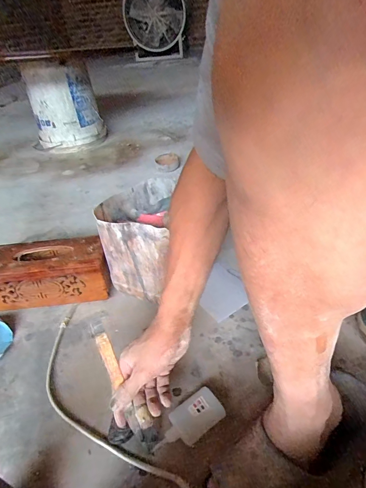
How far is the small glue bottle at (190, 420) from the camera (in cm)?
43.1
